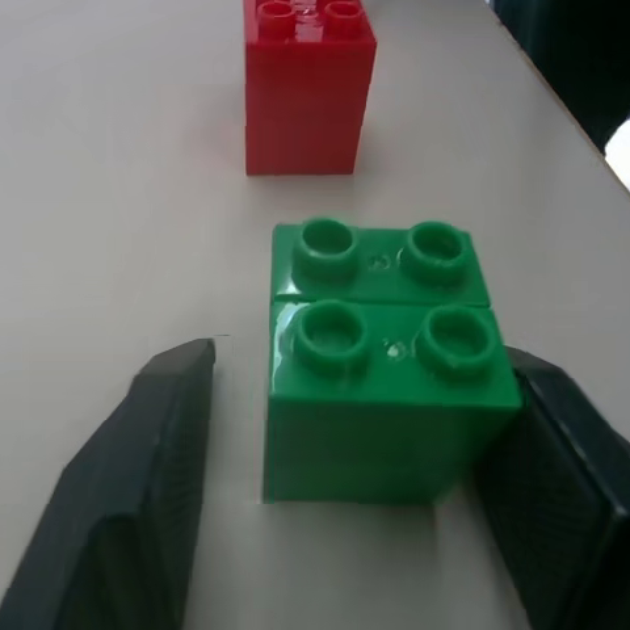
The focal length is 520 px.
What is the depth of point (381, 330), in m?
0.075
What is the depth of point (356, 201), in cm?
13.9
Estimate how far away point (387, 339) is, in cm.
7.4
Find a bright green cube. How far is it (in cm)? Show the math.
Pixel: (386, 361)
Edge pixels: (269, 399), (520, 406)
Apparent size = √((520 − 269)² + (406 − 399)²) = 251 px
Physical size ≈ 3.2 cm
Depth = focal length × physical size / apparent size = 520 × 3.2 / 251 = 6.6 cm
